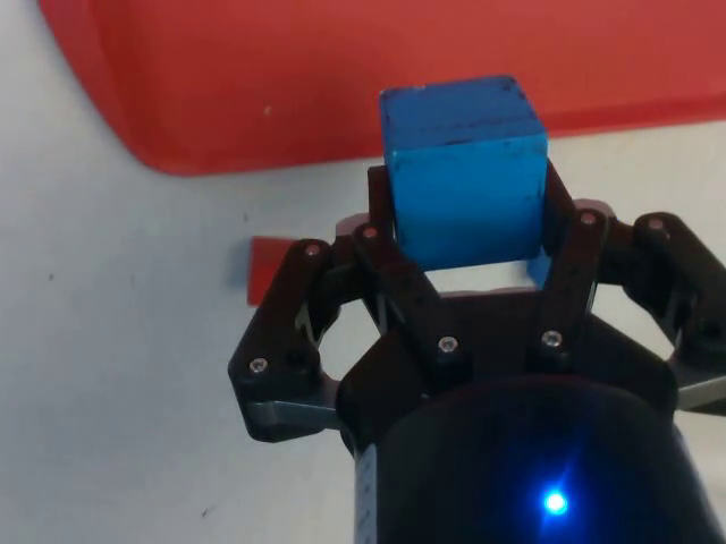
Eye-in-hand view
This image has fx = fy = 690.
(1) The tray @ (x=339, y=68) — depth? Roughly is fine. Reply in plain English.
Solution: Depth: 35 centimetres.
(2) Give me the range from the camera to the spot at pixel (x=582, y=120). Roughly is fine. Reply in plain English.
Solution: I'd say 38 centimetres.
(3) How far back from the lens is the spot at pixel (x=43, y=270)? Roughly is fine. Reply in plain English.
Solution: The spot at pixel (x=43, y=270) sits about 39 centimetres away.
